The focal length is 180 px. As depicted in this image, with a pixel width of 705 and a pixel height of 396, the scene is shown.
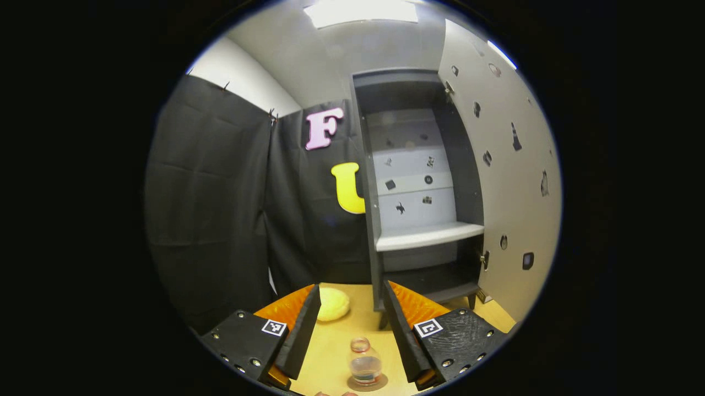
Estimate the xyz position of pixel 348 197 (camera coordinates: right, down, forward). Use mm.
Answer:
(-6, -17, 981)

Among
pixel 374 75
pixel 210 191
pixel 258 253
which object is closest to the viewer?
pixel 374 75

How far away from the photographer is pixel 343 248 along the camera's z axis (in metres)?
0.976

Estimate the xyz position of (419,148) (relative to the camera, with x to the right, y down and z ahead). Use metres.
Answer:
(0.317, -0.268, 0.720)

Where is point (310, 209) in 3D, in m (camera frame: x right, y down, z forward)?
(-0.236, 0.064, 1.024)

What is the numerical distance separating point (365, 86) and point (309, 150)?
64.9 cm

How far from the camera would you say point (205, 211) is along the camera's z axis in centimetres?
65.7

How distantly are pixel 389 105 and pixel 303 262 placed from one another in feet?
3.624

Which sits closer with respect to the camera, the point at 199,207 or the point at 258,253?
the point at 199,207

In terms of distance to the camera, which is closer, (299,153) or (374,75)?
(374,75)

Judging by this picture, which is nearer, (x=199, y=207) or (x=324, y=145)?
(x=199, y=207)

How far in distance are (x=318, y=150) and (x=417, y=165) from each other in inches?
24.76

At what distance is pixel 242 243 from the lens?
0.858m

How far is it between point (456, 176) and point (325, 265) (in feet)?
2.920

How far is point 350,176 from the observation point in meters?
0.986

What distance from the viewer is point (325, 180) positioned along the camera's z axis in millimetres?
1019

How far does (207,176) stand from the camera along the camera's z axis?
0.691 metres

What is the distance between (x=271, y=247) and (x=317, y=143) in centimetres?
84.4

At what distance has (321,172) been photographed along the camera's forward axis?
103.0 centimetres

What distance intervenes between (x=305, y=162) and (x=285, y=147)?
24.1 cm

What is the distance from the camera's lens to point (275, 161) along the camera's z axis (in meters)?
1.104

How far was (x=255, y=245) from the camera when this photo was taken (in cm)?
96.0

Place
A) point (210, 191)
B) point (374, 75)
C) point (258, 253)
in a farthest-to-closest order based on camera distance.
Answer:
point (258, 253)
point (210, 191)
point (374, 75)
